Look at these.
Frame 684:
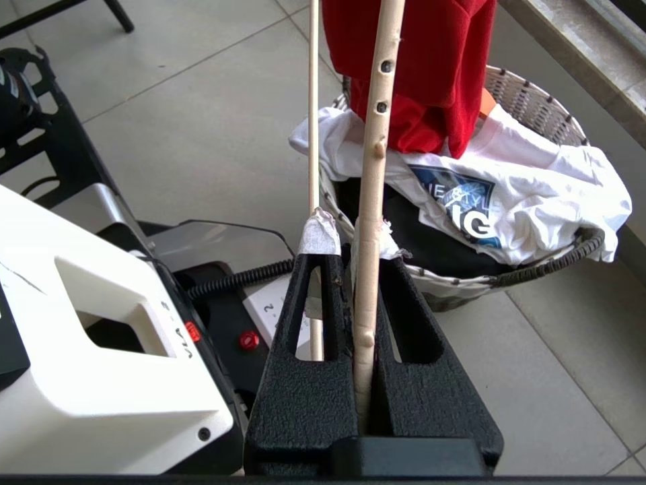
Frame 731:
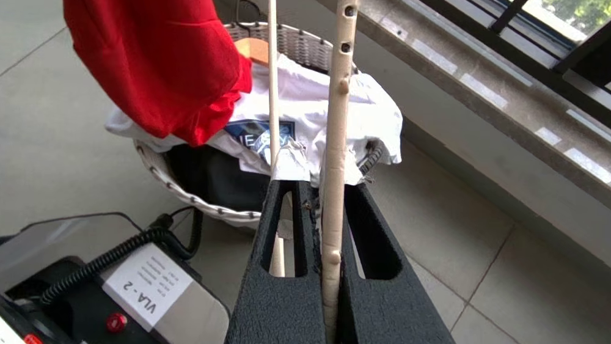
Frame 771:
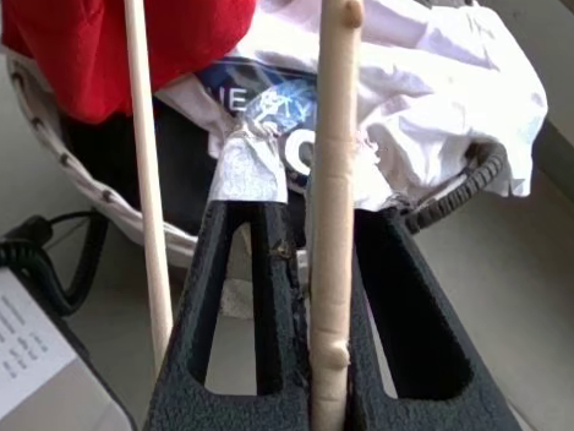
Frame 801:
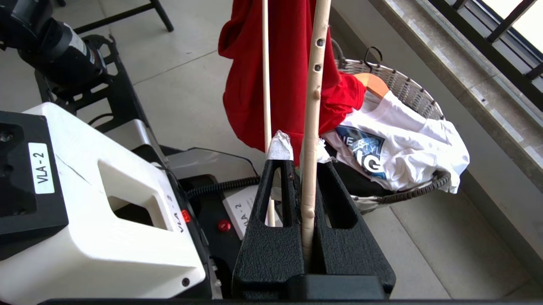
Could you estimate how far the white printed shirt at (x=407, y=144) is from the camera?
Depth: 57.6 cm.
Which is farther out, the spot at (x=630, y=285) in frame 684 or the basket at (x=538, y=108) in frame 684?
The spot at (x=630, y=285) in frame 684 is the more distant one.
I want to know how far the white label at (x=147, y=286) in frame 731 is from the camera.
Roughly 58.9 cm.
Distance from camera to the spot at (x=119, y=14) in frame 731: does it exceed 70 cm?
No
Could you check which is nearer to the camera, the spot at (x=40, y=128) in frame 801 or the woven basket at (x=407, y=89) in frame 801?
The spot at (x=40, y=128) in frame 801, it seems.
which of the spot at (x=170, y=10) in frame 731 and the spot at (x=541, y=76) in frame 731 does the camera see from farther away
The spot at (x=541, y=76) in frame 731, it's more distant.
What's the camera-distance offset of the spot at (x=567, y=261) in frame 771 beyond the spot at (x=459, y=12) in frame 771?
Around 35.6 cm deeper.
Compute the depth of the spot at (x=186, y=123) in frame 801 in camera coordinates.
Somewhere near 101.6 cm.
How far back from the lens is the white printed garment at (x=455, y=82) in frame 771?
Depth: 60.9 cm.
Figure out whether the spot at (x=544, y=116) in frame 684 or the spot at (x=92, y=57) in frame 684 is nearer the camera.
The spot at (x=544, y=116) in frame 684, I think.
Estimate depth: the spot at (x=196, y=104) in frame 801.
Close to 104.5 cm.
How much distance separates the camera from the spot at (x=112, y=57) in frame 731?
Maybe 37.4 cm.
